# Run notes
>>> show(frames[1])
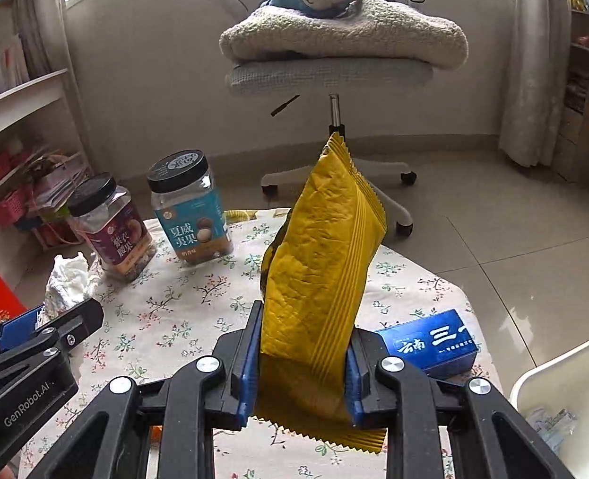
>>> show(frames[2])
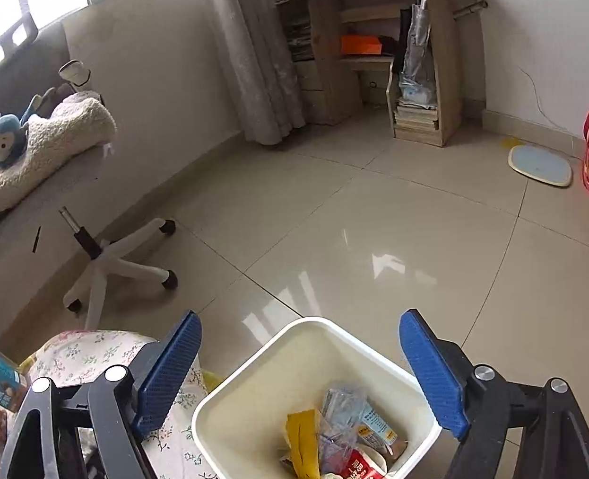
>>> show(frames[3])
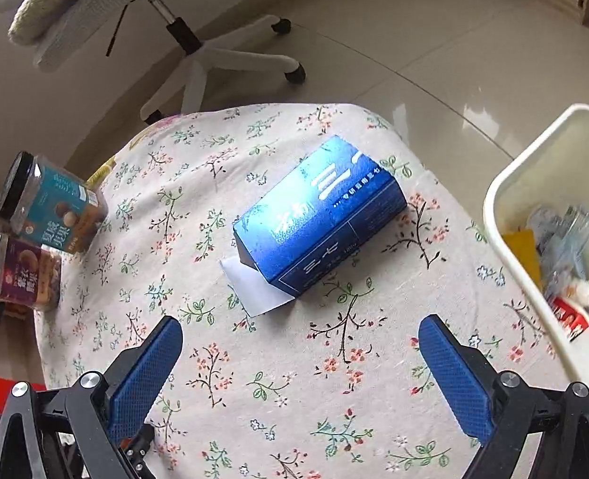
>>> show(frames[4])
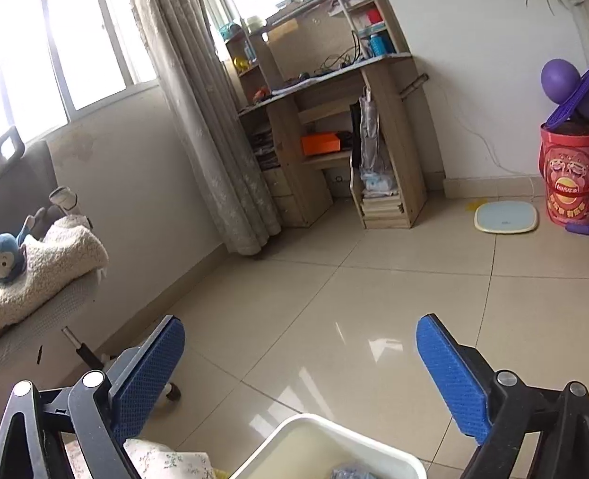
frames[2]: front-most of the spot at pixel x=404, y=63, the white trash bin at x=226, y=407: white trash bin at x=226, y=407
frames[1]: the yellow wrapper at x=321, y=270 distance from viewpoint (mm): 97
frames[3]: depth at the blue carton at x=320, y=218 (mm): 185
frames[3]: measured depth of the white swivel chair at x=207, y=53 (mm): 648
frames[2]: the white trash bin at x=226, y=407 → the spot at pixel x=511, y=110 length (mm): 1397
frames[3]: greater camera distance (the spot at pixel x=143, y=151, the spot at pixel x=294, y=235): spot at pixel x=143, y=151
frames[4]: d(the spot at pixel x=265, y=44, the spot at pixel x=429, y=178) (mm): 1247
